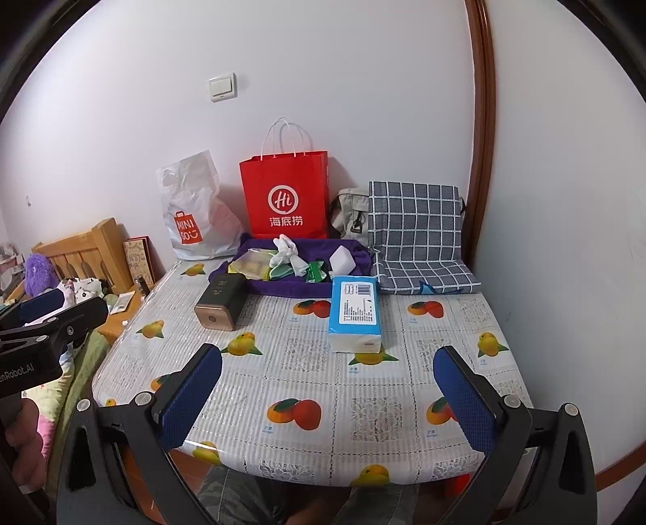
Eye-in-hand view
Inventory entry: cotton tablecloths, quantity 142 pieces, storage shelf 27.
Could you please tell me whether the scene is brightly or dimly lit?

The scene is brightly lit.

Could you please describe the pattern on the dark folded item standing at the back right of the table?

A grid of white lines

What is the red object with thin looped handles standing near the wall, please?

A shopping bag

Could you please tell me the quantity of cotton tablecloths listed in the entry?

142 pieces

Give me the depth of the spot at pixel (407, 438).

29.4 centimeters

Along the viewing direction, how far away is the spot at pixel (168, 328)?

48.5 centimeters

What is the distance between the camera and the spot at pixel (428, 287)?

54.3 centimeters

